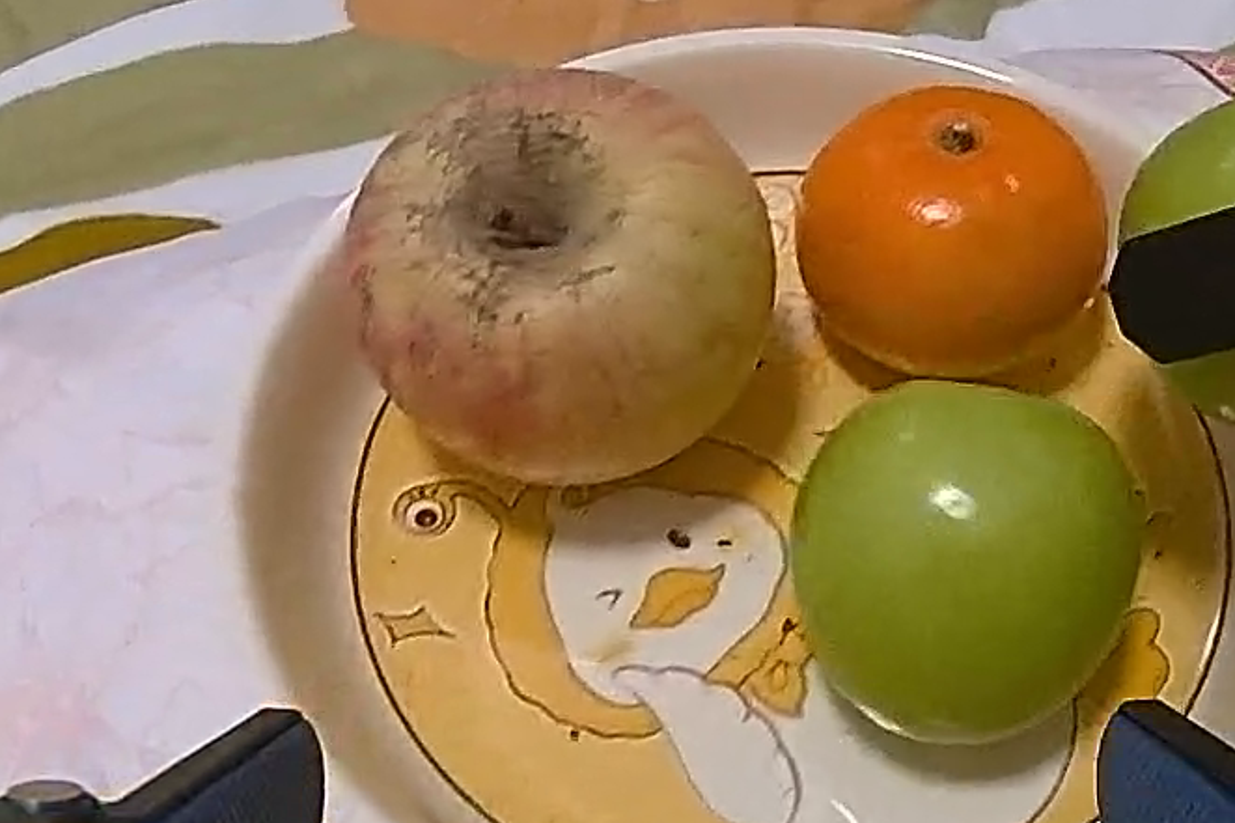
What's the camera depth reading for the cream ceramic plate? It's about 0.243 m away.
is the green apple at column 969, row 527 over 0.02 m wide yes
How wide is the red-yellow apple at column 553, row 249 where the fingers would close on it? About 0.068 m, judging by the image.
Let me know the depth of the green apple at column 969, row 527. 0.192 m or so.
